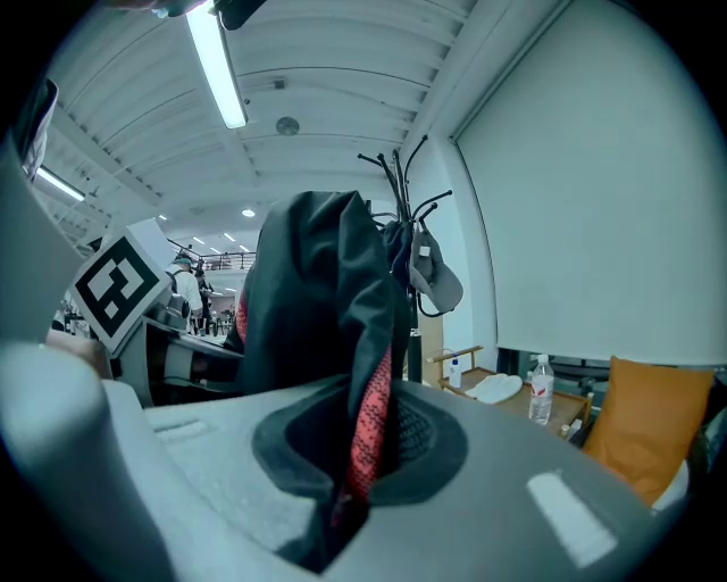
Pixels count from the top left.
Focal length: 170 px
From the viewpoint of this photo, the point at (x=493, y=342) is 39.3 inches away.
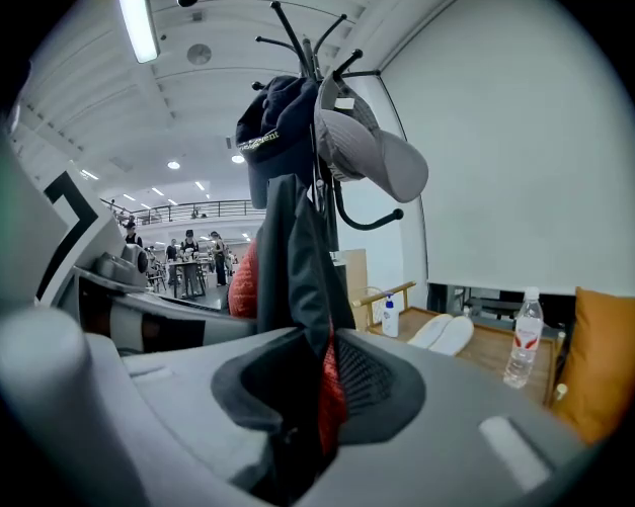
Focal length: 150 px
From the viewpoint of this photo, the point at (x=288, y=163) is 8.3 inches away.
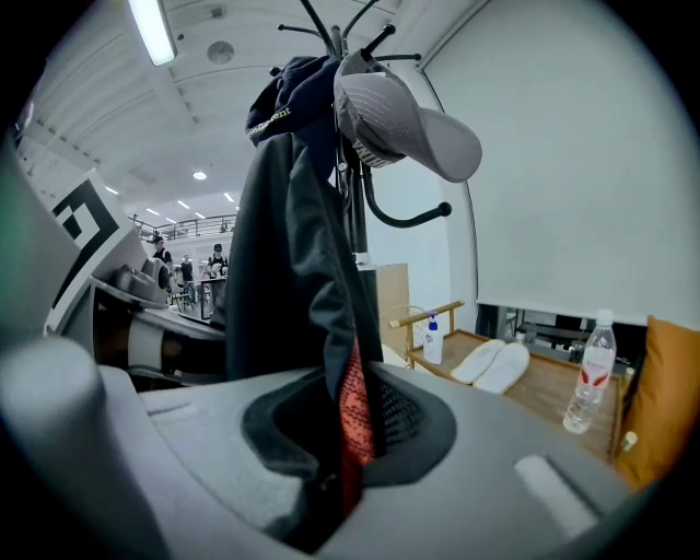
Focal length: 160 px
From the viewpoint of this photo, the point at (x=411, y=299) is 40.4 inches away.
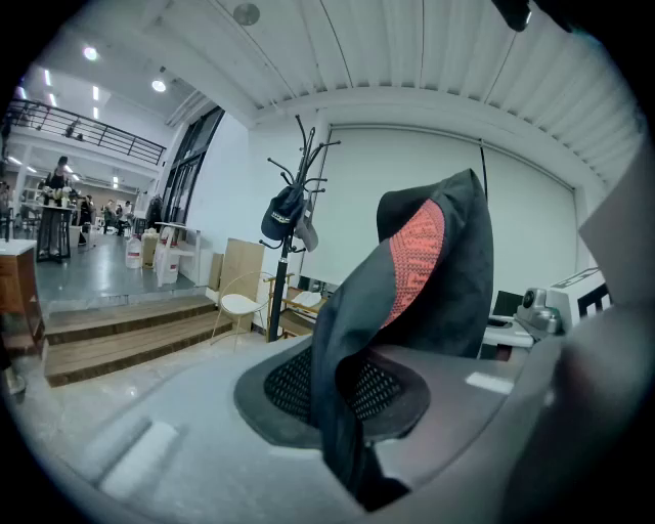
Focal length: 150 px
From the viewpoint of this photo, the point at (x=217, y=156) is 80.3 inches away.
